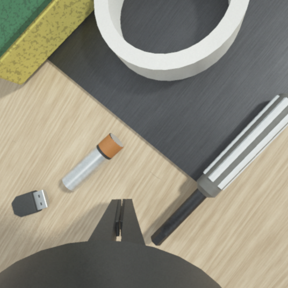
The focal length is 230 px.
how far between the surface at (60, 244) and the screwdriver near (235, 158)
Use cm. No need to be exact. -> 15 cm
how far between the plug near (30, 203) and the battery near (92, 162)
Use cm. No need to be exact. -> 6 cm
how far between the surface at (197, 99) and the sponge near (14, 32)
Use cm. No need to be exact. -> 13 cm
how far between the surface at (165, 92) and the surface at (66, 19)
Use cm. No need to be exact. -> 9 cm
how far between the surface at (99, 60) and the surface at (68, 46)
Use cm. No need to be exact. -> 3 cm
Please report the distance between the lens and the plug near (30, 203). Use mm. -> 180 mm
